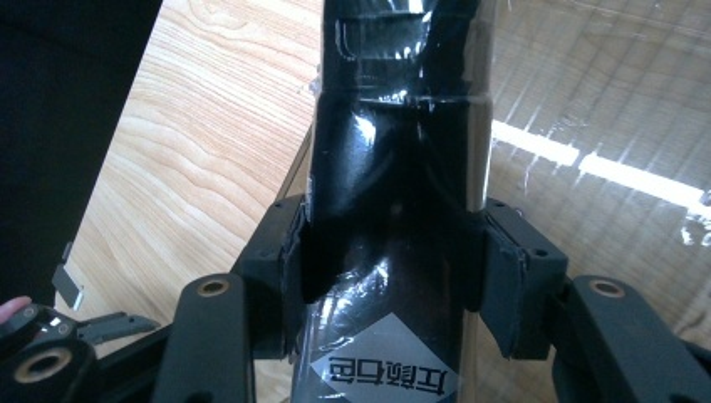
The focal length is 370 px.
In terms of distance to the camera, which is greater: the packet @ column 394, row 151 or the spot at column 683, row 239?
It's the spot at column 683, row 239.
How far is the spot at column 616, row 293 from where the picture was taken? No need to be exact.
I'd estimate 6 cm.
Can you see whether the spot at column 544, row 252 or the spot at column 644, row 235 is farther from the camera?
The spot at column 644, row 235 is farther.
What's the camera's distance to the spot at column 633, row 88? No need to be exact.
16 cm from the camera.
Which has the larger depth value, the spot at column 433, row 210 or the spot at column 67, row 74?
The spot at column 67, row 74 is the farther one.
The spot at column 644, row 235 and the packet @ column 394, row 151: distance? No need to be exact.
Straight line: 14 cm.
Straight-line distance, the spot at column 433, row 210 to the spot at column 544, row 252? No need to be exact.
About 2 cm apart.
